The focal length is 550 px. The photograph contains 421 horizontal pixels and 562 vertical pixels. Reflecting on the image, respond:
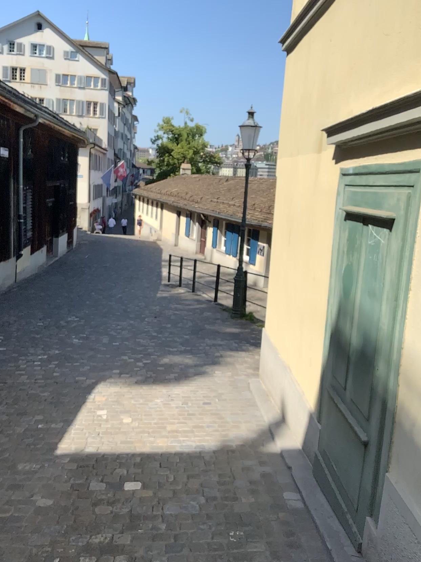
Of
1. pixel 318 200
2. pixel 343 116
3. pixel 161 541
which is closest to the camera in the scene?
pixel 161 541

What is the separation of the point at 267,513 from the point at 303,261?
1.98m

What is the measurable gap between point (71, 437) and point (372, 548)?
246cm

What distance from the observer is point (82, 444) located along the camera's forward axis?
4047 millimetres

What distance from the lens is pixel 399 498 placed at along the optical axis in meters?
2.22

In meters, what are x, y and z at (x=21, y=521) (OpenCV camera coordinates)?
(-1.00, 1.27, 2.92)

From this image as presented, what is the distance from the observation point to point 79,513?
9.86 ft

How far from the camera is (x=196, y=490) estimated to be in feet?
11.0

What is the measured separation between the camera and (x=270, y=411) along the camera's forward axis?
15.8 feet

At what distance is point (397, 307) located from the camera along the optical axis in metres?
2.34

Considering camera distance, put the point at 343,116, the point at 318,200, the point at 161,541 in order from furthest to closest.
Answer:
the point at 318,200 → the point at 343,116 → the point at 161,541

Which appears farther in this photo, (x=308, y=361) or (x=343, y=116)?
(x=308, y=361)

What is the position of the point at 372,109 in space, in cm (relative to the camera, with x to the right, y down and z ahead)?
(80, -85, 270)

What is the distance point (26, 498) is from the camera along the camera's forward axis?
10.4 feet

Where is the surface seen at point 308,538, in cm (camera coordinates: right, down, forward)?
(50, 132, 280)

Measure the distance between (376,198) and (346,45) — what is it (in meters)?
1.33

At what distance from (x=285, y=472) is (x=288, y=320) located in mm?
1411

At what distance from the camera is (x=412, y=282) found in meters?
2.20

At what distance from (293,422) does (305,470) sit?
63cm

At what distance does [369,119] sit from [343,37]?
1.09 m

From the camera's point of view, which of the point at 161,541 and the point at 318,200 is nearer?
the point at 161,541

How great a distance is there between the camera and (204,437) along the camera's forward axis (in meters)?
4.27
